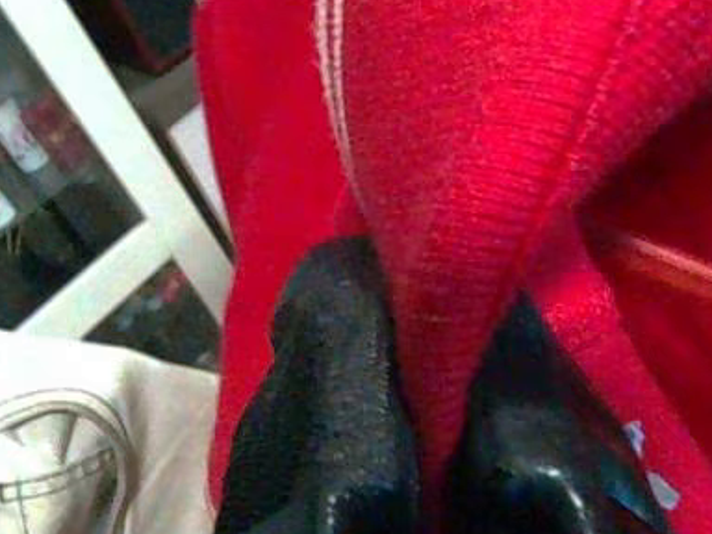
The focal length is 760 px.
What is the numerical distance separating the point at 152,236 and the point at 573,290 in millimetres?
844

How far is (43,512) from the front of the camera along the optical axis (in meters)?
0.276

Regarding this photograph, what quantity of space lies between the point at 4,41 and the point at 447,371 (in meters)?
0.781

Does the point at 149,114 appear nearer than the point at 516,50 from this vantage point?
No

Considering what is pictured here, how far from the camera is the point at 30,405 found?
0.926ft

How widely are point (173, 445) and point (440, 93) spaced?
0.941 feet

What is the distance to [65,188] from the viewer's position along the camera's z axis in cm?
82.5

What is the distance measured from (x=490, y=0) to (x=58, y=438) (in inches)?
10.73

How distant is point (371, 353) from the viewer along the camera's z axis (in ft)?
0.206

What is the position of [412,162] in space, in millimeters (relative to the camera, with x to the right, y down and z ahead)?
(5, -9, 64)

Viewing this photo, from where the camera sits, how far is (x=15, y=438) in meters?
0.282

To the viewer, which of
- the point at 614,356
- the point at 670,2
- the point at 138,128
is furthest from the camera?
the point at 138,128

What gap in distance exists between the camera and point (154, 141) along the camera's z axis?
33.91 inches

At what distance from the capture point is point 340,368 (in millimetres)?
62

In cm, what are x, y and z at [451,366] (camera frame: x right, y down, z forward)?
(0.8, 0.8, 6.2)

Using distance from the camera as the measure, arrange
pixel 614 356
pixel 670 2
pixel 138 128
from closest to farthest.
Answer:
pixel 670 2
pixel 614 356
pixel 138 128

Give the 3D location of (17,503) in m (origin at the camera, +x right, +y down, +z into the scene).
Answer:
(-0.124, 0.087, 0.273)

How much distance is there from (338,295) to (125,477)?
26.4 centimetres

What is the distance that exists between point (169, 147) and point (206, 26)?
775mm

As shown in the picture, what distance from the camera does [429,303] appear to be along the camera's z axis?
6.1 cm

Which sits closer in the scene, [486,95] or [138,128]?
[486,95]

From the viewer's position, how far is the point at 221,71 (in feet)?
0.471

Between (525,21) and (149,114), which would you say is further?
(149,114)
